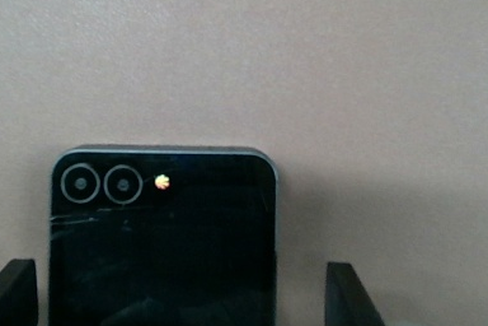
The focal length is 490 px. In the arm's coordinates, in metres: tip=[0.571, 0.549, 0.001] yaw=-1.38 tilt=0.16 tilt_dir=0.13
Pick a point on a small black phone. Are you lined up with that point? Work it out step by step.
Small black phone: at (162, 265)
Spot straight below the gripper: (185, 274)
Gap right in the image: about -0.007 m
Gap up in the image: about 0.006 m
Image right, in the arm's axes = (cos(yaw), sin(yaw)) = (cos(-1.38), sin(-1.38)) = (0.190, -0.982)
Image up, in the arm's axes = (-sin(yaw), cos(yaw)) = (0.982, 0.190)
Move = gap right * image right + gap up * image up = -0.007 * (0.190, -0.982) + 0.006 * (0.982, 0.190) = (0.005, 0.008) m
New position = tip + move = (0.571, 0.549) + (0.005, 0.008) = (0.576, 0.557) m
Distance to move = sqrt(0.005^2 + 0.008^2) = 0.009 m
Lined up (within 0.02 m)? 0.009 < 0.02, so yes
